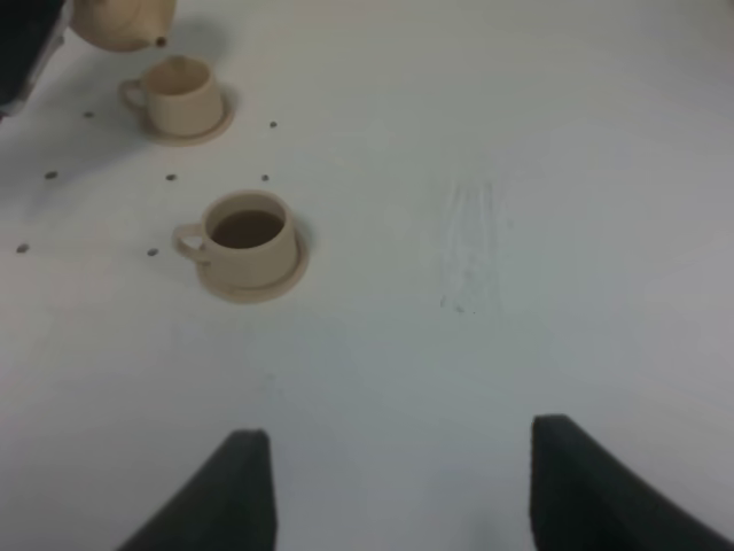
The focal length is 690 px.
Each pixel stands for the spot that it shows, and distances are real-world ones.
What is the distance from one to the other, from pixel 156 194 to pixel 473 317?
0.234 m

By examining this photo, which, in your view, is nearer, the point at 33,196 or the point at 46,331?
the point at 46,331

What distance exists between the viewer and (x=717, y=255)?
0.428 m

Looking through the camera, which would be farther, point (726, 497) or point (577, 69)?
point (577, 69)

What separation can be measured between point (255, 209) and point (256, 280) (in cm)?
4.3

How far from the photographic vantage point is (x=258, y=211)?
41.5 centimetres

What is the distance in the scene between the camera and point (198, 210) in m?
0.468

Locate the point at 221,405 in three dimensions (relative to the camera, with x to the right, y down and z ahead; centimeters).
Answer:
(-7.7, 6.8, 37.2)

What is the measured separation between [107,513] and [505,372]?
21.5cm

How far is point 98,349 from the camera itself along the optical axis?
1.308 feet

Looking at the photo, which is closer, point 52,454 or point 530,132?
point 52,454

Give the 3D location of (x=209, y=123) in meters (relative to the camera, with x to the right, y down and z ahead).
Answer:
(-0.114, -0.115, 0.511)

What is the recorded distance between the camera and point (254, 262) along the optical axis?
1.284ft

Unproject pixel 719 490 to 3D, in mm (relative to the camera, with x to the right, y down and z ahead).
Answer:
(171, 101, 336)

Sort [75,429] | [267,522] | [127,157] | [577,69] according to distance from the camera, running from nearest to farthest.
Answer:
[267,522], [75,429], [127,157], [577,69]

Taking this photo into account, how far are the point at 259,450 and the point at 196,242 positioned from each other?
34.0cm

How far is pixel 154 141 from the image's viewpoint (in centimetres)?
51.5

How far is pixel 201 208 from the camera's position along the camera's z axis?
46.9 cm

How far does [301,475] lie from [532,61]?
0.388 meters

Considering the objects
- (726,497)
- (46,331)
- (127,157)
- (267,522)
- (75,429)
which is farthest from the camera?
(127,157)

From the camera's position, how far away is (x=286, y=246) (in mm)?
402

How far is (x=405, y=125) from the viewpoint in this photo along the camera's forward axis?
51.8 centimetres

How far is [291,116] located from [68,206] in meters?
0.173
